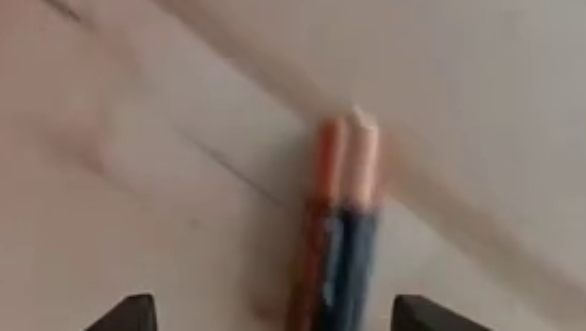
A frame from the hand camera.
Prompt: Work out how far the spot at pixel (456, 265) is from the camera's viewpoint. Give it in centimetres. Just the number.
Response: 13

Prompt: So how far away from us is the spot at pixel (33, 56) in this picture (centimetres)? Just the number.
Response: 13

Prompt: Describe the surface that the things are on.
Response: It is a pale, beige-toned surface with a few dark marks and a brownish diagonal band across it.

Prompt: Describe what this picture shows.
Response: A blurry close-up shows two slim cylindrical objects, which look like batteries with copper and dark colouring, lying side by side on a pale surface, with dark gripper tips at the bottom edge.

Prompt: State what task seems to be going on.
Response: The gripper appears to be positioned to pick up or place the small cylindrical objects.

